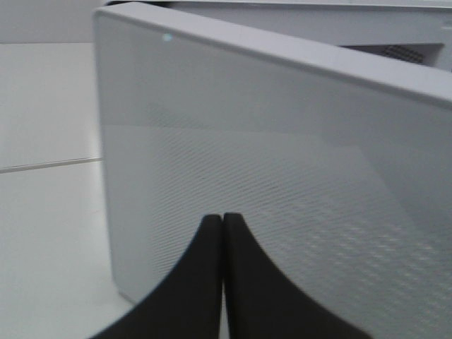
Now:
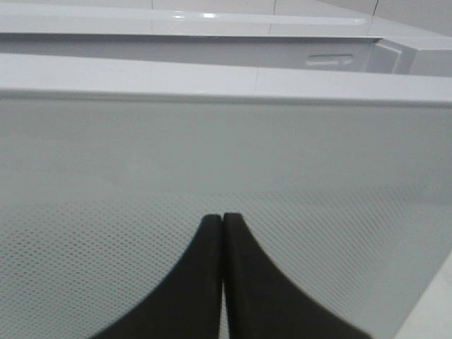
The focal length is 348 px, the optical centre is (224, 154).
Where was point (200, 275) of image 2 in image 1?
on the gripper
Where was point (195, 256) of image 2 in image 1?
on the gripper
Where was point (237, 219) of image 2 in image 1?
on the gripper
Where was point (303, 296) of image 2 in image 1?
on the gripper
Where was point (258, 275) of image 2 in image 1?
on the gripper
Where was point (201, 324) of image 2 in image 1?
on the gripper
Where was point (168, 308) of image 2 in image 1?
on the gripper
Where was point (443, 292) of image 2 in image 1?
out of view
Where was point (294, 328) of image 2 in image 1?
on the gripper
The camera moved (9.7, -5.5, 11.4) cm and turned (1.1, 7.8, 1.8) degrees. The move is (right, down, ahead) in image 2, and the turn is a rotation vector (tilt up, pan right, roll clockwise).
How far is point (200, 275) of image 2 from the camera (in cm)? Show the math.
In image 1: it moves with the camera, so can't triangulate
Depth by eye ≈ 8.1 cm
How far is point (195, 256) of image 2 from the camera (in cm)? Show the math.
In image 1: it moves with the camera, so can't triangulate
Depth by eye ≈ 8.9 cm
